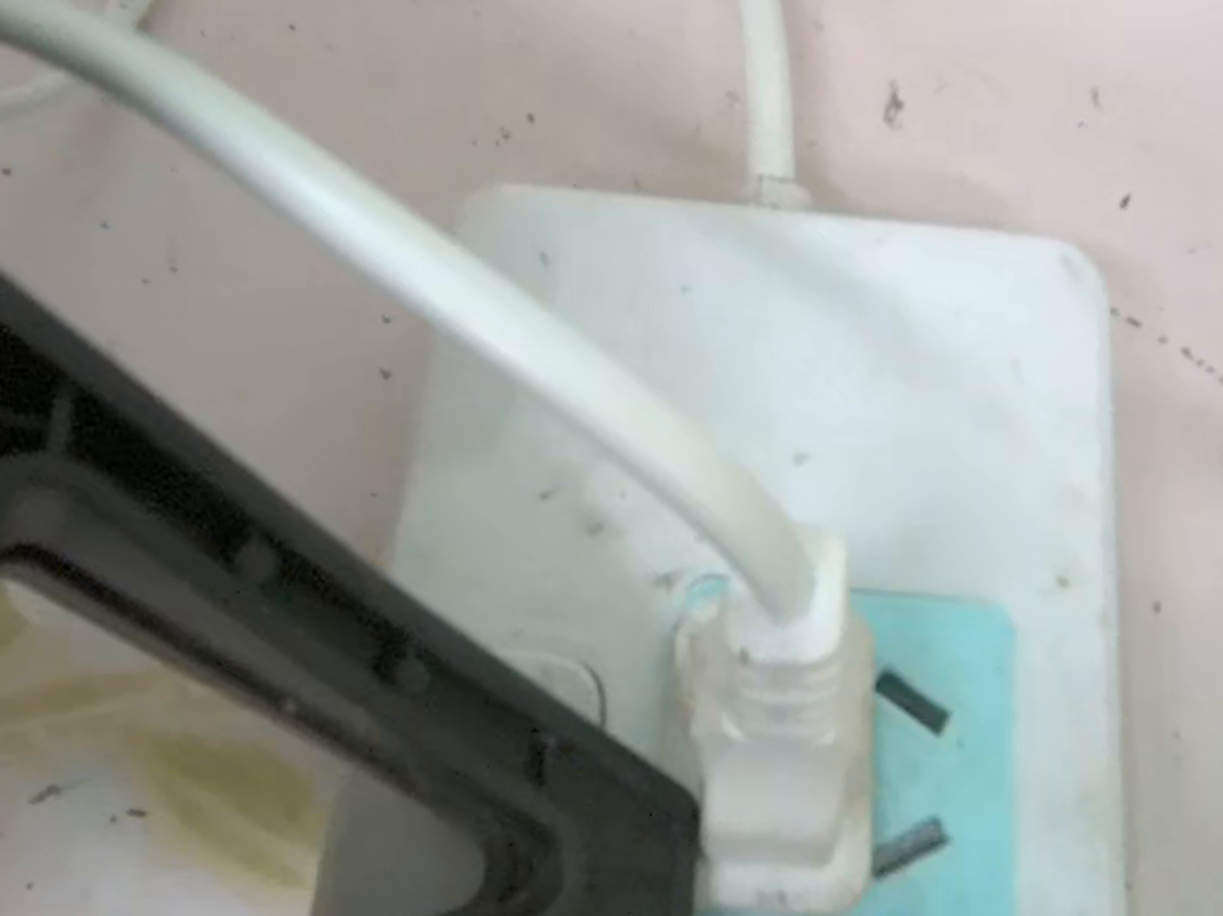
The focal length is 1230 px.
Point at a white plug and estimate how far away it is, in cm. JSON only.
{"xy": [782, 867], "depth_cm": 12.5}
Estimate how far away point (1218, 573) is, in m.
0.157
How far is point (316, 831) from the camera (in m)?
0.148
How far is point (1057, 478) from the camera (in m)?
0.150
